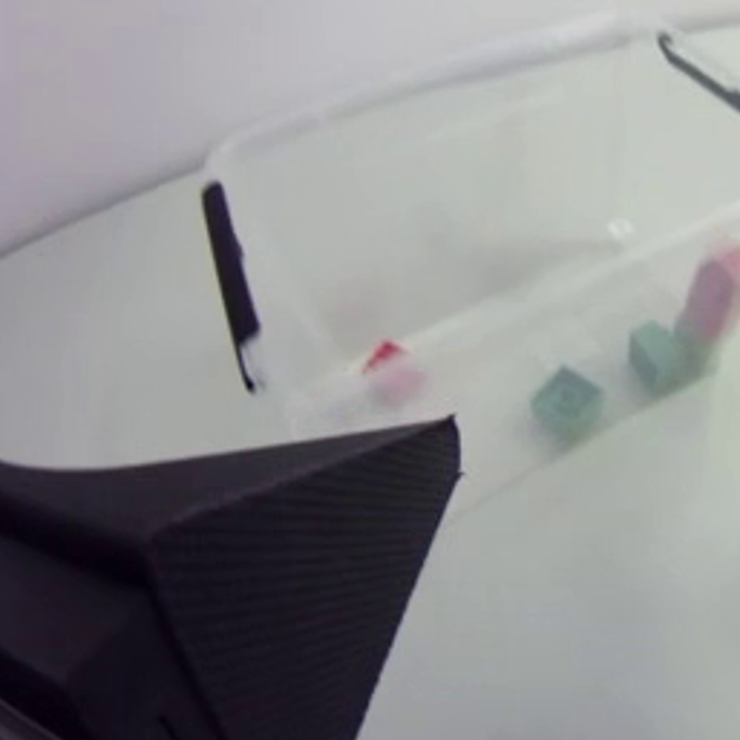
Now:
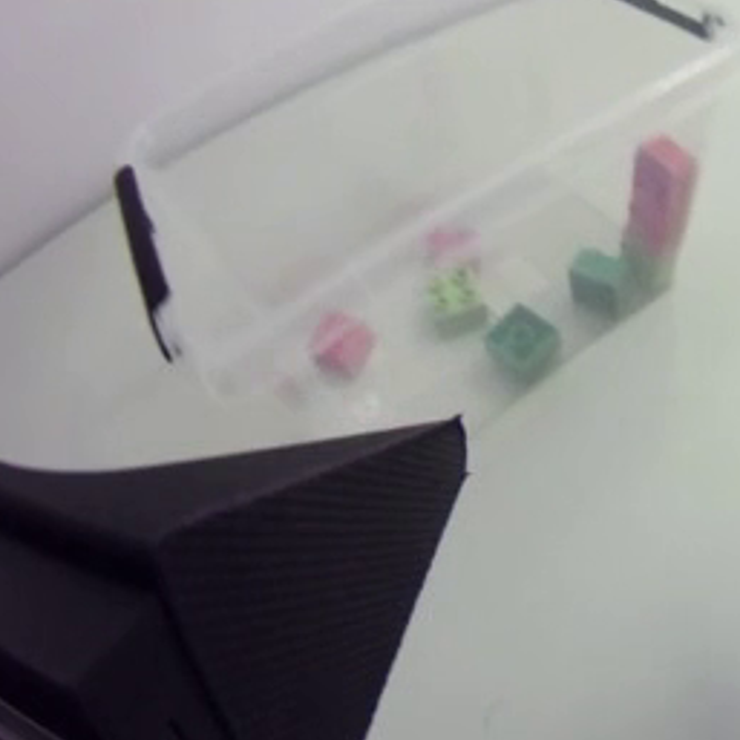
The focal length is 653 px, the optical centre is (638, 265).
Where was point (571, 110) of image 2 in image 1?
[644, 183]
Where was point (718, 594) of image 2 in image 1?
[716, 663]
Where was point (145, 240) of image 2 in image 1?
[234, 267]
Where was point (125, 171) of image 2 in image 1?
[213, 187]
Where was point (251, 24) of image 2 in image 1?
[339, 37]
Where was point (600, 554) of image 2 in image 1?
[613, 611]
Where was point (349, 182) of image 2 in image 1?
[425, 224]
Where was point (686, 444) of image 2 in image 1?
[708, 521]
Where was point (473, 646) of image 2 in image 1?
[482, 677]
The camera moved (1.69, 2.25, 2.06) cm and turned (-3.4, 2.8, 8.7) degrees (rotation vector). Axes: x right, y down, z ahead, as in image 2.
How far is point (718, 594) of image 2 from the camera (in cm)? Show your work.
Same point in image 1: (716, 663)
Lens distortion: too large to triangulate
Estimated depth: about 29.1 cm
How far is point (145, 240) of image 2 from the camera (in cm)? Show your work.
Same point in image 1: (234, 267)
Lens distortion: too large to triangulate
Estimated depth: about 20.1 cm
